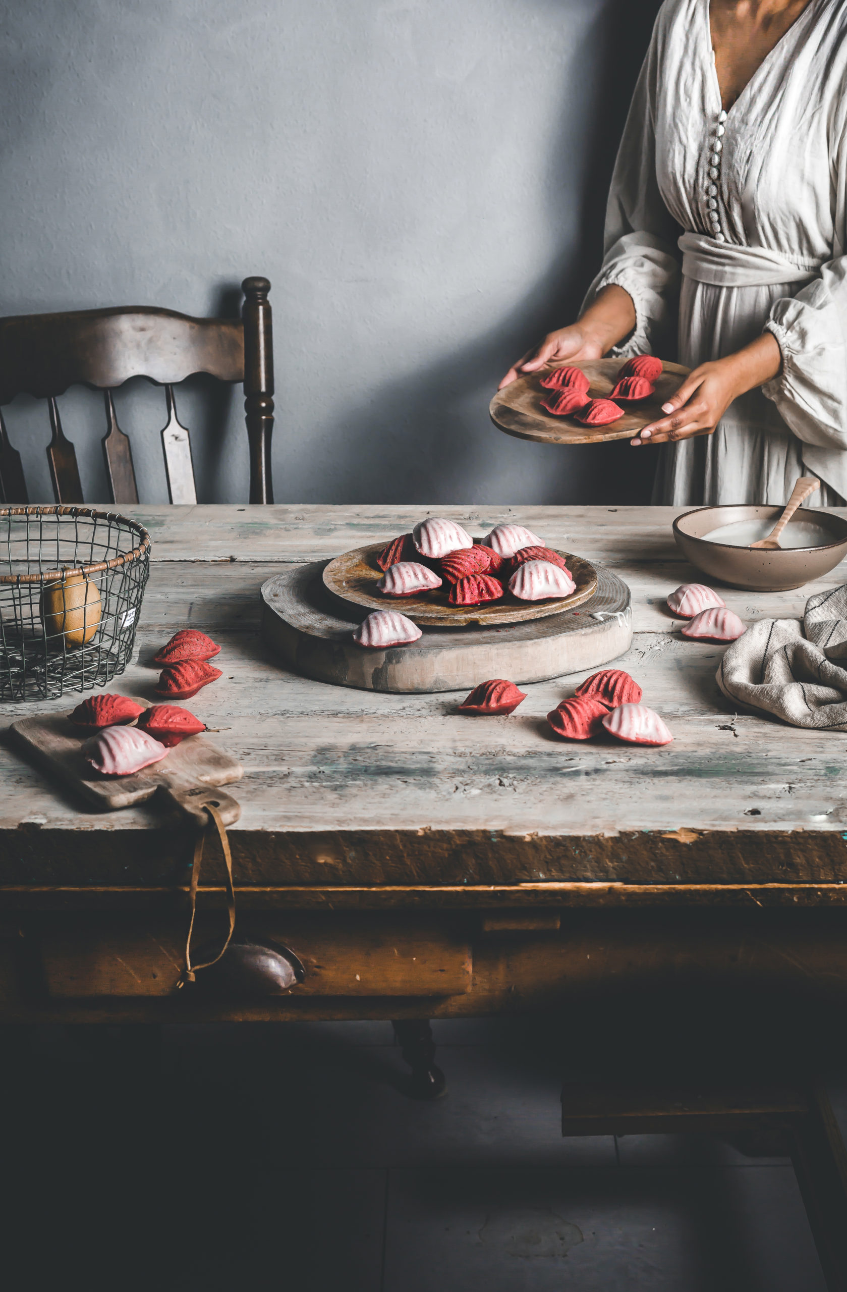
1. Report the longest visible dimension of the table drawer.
I make the table drawer about 1.3 feet.
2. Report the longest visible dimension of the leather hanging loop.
I make the leather hanging loop about 0.5 feet.
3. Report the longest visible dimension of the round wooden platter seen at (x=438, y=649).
I make the round wooden platter seen at (x=438, y=649) about 1.3 feet.
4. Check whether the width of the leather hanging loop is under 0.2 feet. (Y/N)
Y
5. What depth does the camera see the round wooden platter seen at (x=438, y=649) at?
It's 4.8 feet away.
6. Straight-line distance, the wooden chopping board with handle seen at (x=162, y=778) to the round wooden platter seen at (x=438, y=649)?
About 1.1 feet apart.
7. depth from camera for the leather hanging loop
I'd estimate 3.9 feet.
